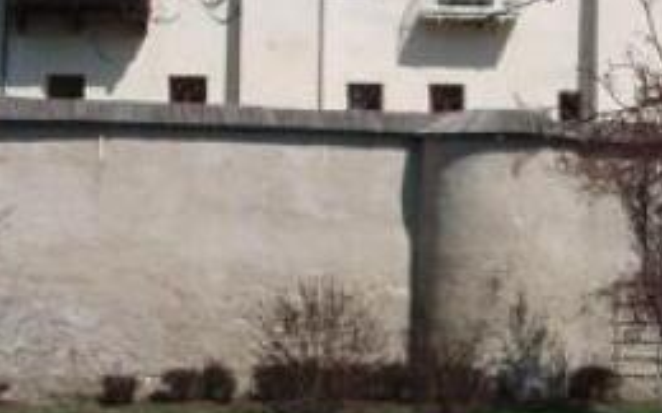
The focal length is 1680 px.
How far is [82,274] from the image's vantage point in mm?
22098

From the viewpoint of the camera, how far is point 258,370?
2124 centimetres

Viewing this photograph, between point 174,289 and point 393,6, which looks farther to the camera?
point 393,6

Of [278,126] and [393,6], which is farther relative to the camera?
[393,6]

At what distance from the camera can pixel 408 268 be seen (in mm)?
22763

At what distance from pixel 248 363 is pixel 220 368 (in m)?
0.48

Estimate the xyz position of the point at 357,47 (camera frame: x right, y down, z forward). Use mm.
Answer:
(493, -2920, 30704)

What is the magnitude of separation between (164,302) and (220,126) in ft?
8.04

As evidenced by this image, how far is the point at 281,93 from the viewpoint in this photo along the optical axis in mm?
30392

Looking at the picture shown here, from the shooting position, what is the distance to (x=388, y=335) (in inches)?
886

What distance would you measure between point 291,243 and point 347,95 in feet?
28.0

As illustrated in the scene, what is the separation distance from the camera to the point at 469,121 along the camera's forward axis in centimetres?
2255

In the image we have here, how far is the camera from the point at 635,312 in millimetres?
21888

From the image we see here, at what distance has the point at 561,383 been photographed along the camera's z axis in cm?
2190

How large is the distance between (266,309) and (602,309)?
4476 millimetres

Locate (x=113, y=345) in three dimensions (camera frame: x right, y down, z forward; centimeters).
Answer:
(-282, 180, 2200)

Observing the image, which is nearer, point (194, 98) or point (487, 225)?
point (487, 225)

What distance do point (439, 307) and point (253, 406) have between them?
296 cm

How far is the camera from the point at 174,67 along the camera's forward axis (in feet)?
99.4

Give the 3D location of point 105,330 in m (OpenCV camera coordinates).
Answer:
(-2.92, 1.60, 21.98)

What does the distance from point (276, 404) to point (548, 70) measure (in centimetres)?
1251
